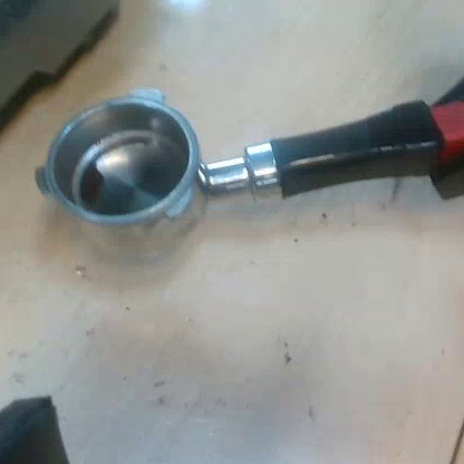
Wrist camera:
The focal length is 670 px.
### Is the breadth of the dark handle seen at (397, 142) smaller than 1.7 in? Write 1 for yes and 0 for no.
1

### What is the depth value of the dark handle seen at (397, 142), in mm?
283 mm

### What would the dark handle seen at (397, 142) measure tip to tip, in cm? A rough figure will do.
7 cm

